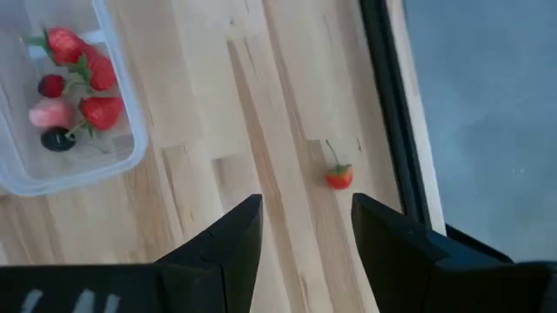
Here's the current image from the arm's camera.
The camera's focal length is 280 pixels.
- Swiping the red berry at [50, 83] away from the gripper: right or left, from the camera's view?
- Left.
- Which side should I shove the red berry from, right or left, so it slides out of the frame across the more distant side edge?
- Left.
- Assuming x increases rightward, does the container at [39, 170] have a smaller x-coordinate than the image's centre pixel?
- Yes.
